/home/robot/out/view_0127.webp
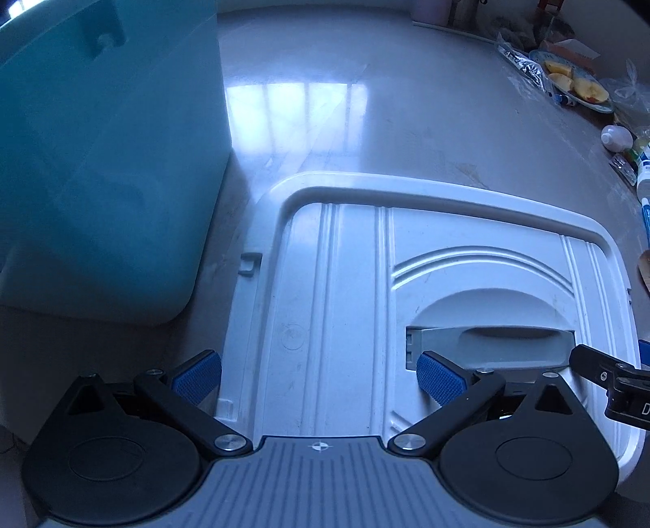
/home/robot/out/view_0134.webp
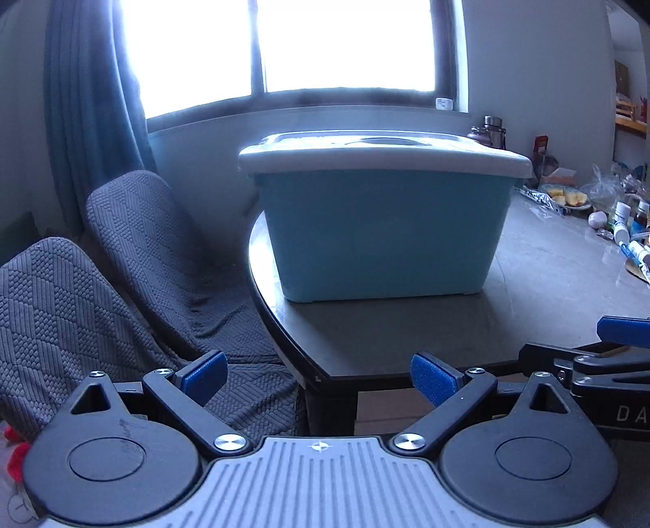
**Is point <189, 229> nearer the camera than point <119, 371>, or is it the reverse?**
Point <119, 371>.

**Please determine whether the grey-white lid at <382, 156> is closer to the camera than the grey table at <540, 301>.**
Yes.

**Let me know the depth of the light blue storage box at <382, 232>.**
About 31.5 cm.

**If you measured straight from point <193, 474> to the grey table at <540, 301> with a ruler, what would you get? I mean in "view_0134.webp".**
About 45.7 cm.

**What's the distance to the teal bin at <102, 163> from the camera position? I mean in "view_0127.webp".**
About 8.6 cm.

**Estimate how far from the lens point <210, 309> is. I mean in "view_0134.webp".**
About 90.0 cm.

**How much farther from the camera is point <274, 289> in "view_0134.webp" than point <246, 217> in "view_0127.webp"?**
20.5 cm.

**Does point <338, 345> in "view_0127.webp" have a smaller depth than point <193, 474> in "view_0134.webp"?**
No.

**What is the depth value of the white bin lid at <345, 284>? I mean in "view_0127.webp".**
About 15.0 cm.

